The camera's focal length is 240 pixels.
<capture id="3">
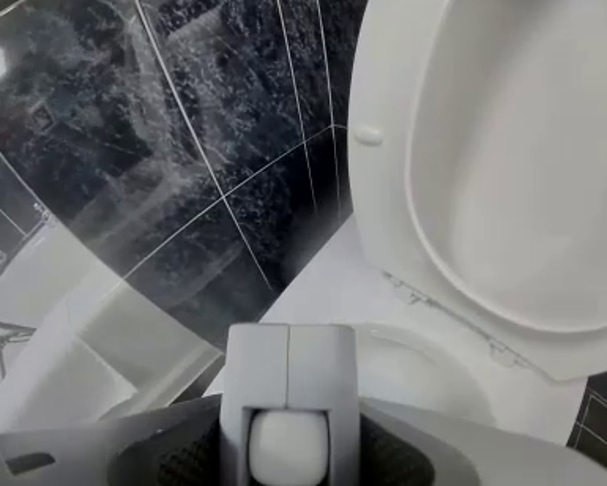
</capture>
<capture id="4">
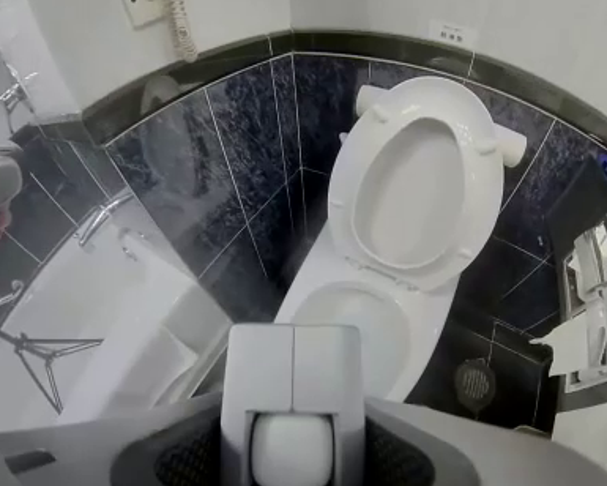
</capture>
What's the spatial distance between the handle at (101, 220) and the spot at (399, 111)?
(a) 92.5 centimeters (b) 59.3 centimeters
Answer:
a
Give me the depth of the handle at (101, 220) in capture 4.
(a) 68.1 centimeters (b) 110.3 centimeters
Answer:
a
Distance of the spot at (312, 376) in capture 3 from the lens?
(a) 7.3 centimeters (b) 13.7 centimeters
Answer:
a
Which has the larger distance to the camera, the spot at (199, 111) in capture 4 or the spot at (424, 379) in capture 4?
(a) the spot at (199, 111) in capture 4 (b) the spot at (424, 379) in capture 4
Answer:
b
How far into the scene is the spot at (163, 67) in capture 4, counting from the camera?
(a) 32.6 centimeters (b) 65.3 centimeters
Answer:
a
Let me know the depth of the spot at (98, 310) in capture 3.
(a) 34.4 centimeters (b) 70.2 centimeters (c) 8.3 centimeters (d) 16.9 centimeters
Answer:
a
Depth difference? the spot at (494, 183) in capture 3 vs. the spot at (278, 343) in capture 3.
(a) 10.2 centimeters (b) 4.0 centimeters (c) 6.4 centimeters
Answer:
a
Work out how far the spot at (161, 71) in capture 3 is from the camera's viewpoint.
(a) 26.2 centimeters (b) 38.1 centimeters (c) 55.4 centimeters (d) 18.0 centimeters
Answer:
a
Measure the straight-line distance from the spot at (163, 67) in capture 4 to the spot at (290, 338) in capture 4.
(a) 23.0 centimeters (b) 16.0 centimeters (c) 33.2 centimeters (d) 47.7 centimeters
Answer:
d
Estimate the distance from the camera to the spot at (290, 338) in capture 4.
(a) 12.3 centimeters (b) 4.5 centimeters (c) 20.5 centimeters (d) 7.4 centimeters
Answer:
d
